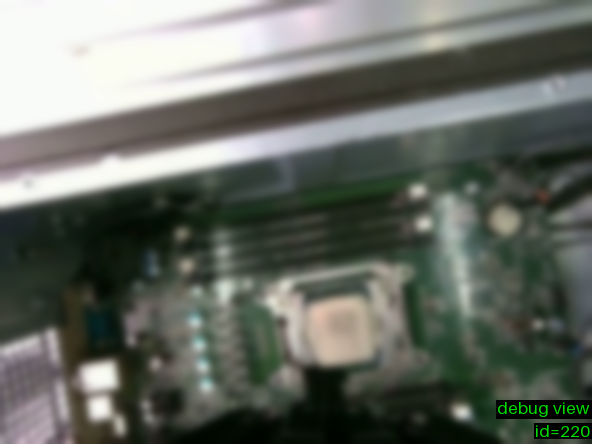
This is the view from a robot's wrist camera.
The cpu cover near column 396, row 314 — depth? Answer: 230mm
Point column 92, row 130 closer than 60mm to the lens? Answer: no
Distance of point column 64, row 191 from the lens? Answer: 96mm
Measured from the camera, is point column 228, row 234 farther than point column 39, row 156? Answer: yes
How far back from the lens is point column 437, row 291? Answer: 236mm
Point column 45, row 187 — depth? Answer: 96mm
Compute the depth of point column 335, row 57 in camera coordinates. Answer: 266mm
